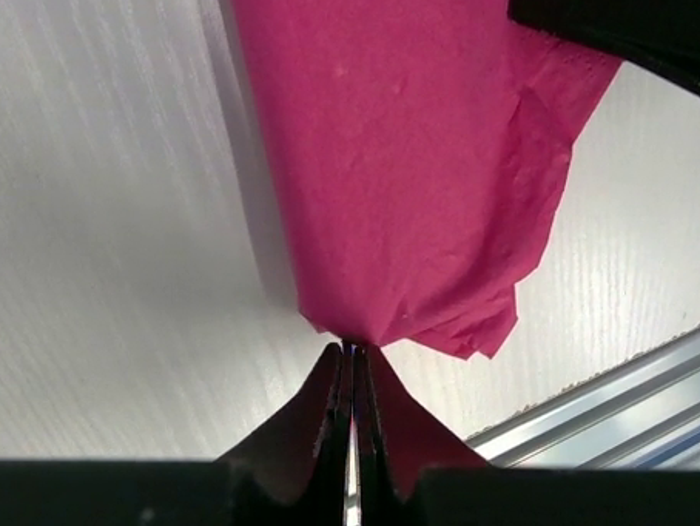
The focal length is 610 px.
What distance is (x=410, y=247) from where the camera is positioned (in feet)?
0.46

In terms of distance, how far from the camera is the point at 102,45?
113mm

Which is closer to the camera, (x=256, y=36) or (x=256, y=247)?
(x=256, y=36)

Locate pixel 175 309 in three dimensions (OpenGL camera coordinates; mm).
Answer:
(-41, -11, -142)

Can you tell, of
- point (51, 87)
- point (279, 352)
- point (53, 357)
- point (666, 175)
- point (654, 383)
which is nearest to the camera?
point (51, 87)

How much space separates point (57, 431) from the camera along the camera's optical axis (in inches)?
5.65

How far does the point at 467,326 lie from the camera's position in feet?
0.52

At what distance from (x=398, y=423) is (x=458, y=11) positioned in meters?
0.08

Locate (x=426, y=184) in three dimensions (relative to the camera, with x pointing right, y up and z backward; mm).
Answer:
(17, 17, -135)

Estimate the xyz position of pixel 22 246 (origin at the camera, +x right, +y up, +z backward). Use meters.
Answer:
(-0.066, 0.003, -0.123)

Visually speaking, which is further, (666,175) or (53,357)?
(666,175)

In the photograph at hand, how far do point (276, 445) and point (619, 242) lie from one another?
14.6 centimetres

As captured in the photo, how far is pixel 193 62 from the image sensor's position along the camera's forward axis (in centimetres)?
12.0

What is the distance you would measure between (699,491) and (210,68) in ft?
0.37

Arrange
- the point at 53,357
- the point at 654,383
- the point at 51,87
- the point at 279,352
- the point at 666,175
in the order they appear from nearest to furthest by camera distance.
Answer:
1. the point at 51,87
2. the point at 53,357
3. the point at 279,352
4. the point at 666,175
5. the point at 654,383

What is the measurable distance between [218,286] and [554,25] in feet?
0.31

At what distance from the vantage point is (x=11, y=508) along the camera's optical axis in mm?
32

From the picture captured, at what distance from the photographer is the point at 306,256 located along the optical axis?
134 millimetres

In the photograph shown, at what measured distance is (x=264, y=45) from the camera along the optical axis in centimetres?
11.5

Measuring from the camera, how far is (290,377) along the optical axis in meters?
0.16

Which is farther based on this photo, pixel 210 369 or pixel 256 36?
pixel 210 369
